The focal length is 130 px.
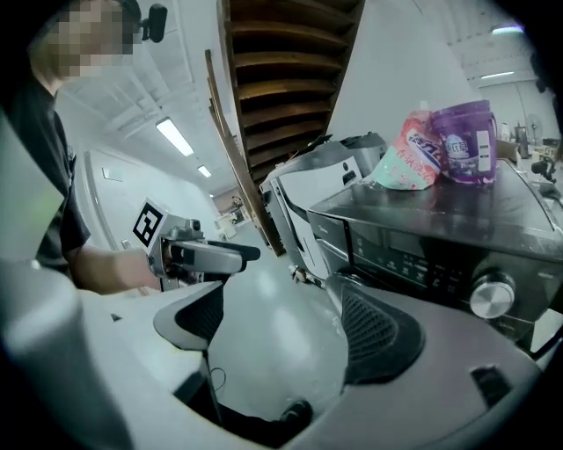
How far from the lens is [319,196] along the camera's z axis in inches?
26.17

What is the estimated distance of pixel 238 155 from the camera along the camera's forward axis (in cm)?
154.7

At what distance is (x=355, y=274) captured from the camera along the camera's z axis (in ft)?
1.011

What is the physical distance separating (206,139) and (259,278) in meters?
2.976

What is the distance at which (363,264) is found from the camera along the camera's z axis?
0.888ft

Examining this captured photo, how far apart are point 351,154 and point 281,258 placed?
60.91 inches

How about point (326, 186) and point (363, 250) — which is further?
point (326, 186)

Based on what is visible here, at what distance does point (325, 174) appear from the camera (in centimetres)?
63.1

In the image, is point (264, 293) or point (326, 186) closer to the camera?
point (326, 186)

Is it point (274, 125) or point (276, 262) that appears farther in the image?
point (276, 262)

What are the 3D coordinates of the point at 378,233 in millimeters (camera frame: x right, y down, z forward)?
(170, 20, 203)

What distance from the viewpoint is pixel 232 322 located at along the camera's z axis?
1088mm

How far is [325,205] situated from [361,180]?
26.2 centimetres

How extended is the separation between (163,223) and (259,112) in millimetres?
1473

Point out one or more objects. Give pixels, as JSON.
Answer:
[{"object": "control knob", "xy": [490, 297]}]

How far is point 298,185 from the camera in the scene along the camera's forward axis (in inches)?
27.52

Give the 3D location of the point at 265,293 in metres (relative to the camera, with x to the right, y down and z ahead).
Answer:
(-0.183, 0.779, 1.346)

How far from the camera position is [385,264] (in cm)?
20.8
